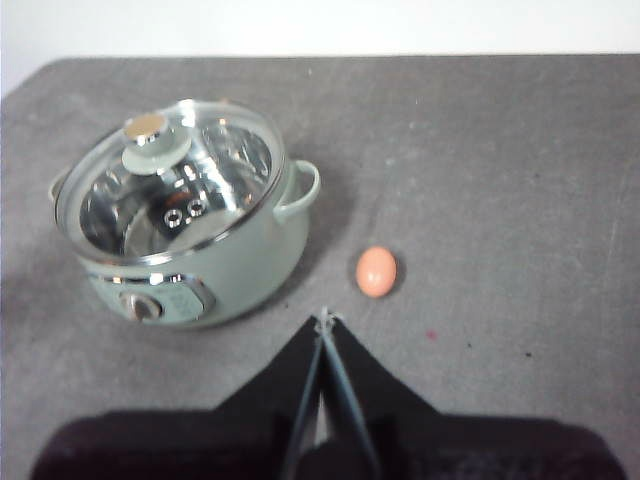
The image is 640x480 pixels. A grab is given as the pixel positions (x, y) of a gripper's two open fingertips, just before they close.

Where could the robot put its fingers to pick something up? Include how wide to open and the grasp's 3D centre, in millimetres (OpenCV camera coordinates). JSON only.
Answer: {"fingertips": [[348, 279], [405, 277]], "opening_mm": 62, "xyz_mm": [53, 43, 490]}

